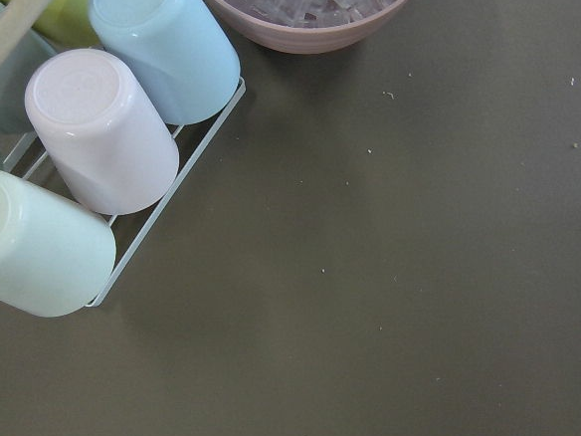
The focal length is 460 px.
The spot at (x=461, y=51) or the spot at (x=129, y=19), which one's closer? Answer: spot at (x=129, y=19)
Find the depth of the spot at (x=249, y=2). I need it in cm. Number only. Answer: 37.0
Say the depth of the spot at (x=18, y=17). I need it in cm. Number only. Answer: 23.7
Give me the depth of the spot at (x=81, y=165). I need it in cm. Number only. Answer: 25.9
